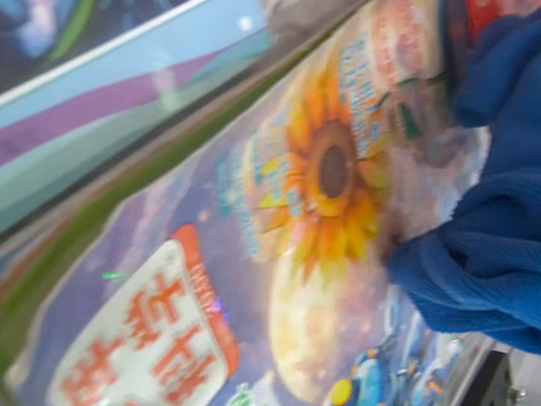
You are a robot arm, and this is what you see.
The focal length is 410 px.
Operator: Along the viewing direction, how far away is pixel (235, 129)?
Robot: 12.3 centimeters
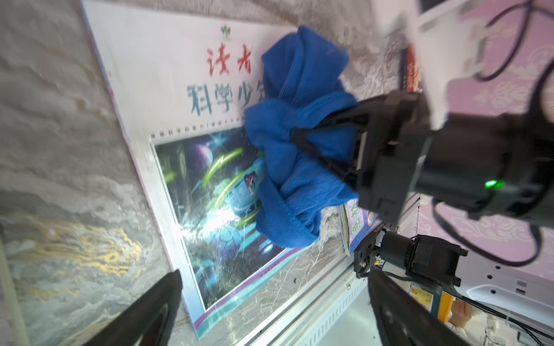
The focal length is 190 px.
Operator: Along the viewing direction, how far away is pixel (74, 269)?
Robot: 13.2 centimeters
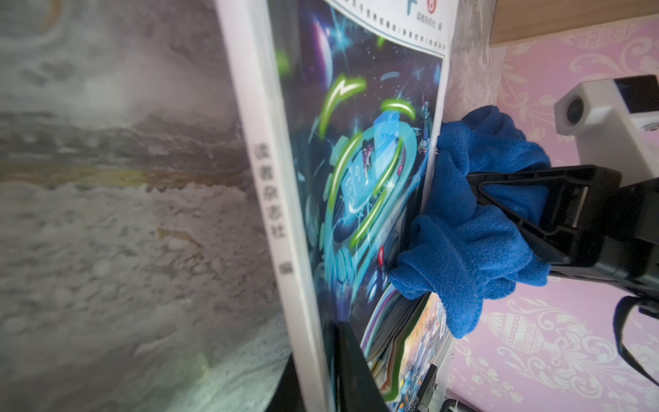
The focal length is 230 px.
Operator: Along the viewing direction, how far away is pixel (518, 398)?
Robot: 53.0 centimeters
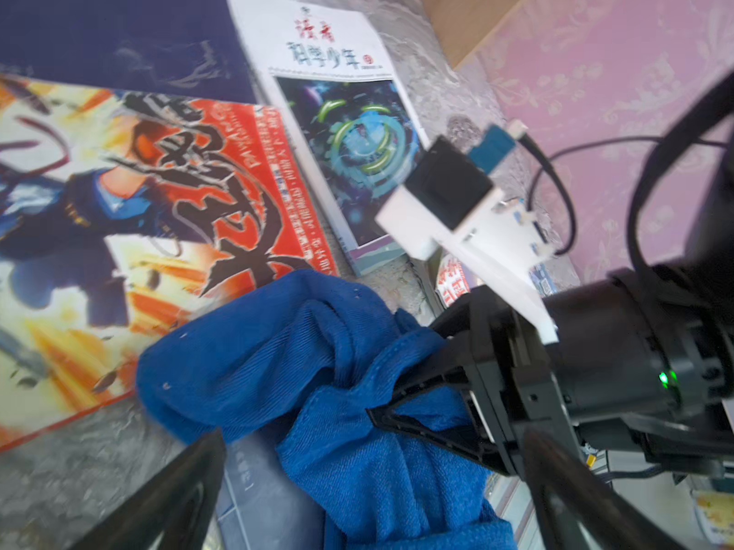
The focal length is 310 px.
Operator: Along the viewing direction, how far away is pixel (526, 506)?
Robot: 29.9 centimeters
